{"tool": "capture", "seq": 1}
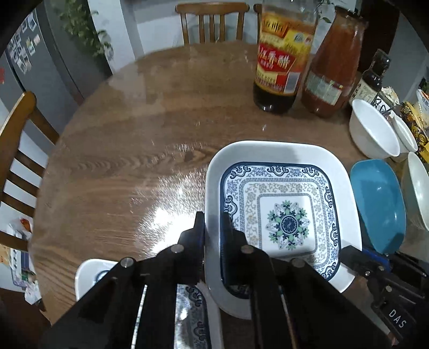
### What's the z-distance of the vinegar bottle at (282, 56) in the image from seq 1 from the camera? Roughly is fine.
6 inches

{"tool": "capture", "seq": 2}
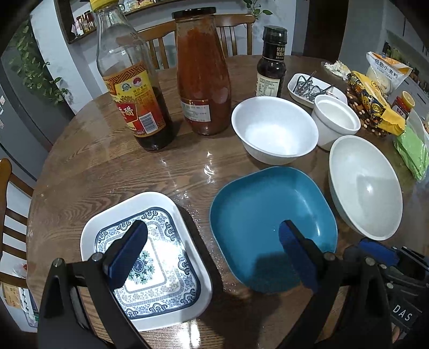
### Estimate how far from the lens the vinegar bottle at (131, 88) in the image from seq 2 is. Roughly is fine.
6 inches

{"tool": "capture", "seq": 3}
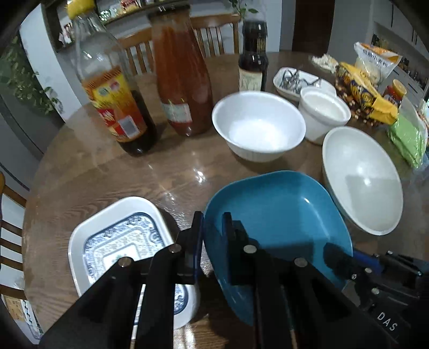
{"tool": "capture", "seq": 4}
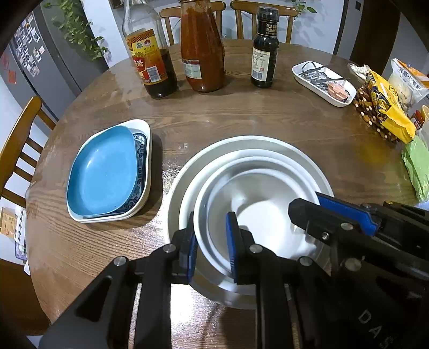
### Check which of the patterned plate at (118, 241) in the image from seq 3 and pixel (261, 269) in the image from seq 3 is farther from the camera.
The patterned plate at (118, 241) in the image from seq 3

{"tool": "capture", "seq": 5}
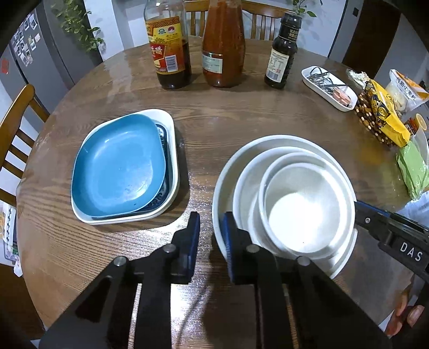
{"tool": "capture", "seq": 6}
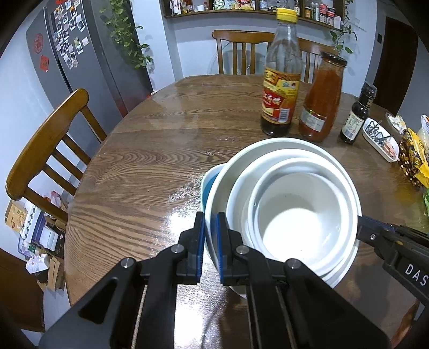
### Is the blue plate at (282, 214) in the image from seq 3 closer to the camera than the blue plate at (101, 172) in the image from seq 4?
Yep

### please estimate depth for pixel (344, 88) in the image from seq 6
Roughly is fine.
40 inches

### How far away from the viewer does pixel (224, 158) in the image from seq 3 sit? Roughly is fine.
9 inches

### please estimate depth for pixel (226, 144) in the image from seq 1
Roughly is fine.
8 inches

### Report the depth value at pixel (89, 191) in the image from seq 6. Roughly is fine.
11 inches

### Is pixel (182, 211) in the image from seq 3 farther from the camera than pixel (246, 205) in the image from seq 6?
Yep

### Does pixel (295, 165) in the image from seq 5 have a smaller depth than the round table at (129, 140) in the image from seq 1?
Yep

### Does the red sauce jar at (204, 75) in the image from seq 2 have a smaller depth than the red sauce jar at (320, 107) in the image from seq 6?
Yep

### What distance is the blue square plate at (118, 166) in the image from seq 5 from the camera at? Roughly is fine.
7 inches

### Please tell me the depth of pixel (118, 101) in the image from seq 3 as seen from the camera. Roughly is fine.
6 inches

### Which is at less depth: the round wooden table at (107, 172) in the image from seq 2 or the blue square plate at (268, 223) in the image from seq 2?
The blue square plate

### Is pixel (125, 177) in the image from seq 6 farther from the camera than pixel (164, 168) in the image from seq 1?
Yep

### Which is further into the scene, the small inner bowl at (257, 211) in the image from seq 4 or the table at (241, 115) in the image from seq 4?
The table

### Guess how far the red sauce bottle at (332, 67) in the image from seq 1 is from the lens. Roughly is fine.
6 inches

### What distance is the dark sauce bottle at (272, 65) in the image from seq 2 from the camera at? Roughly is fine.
7 inches

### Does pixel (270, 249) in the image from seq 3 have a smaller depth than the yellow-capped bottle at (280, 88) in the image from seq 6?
Yep

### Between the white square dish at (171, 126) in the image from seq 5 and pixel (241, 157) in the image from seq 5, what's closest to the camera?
Pixel (241, 157) in the image from seq 5

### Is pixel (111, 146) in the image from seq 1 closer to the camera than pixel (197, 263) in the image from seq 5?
Nope

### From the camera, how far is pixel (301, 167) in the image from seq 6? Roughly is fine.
5 inches

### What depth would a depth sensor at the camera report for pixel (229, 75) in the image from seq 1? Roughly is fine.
11 inches

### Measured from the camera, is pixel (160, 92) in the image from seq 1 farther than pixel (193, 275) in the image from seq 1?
Yep

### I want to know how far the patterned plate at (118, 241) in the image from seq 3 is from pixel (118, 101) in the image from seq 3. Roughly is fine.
6 inches

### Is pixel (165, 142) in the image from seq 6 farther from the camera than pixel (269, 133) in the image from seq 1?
Yep

